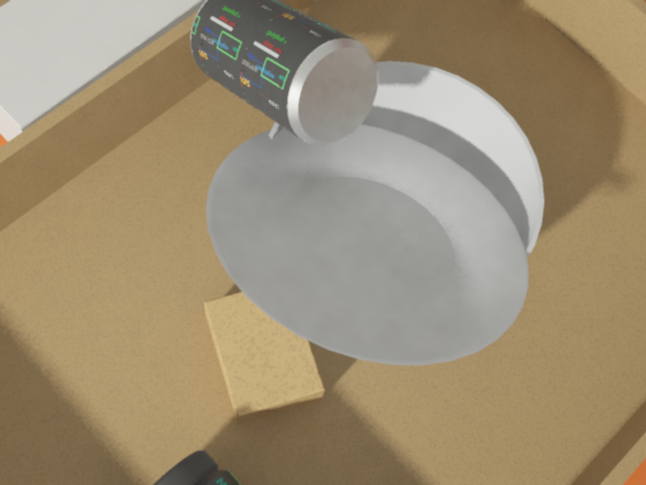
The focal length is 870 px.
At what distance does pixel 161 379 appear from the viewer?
56.2 cm

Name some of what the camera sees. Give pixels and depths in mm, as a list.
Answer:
- can [286, 66]: 490 mm
- plate [368, 245]: 527 mm
- box [260, 360]: 544 mm

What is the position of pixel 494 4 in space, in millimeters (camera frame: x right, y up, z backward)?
(139, 193, -704)

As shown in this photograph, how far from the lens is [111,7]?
590mm

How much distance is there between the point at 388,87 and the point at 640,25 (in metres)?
0.19

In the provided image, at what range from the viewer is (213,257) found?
59.8 centimetres

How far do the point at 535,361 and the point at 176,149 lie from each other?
0.964 ft

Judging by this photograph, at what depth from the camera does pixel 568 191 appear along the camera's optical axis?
0.64 m

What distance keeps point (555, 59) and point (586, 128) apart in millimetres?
65

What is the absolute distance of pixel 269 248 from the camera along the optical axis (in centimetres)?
50.1

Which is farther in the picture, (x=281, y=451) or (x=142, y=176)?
(x=142, y=176)

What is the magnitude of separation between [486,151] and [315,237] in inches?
6.21

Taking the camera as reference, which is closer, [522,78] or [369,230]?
[369,230]

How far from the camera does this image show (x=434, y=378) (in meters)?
0.58

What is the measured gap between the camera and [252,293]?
46.4 cm

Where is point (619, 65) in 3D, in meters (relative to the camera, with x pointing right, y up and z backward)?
(0.230, 0.137, -0.672)

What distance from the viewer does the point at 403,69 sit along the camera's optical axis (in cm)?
59.2

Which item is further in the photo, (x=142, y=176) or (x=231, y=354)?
(x=142, y=176)
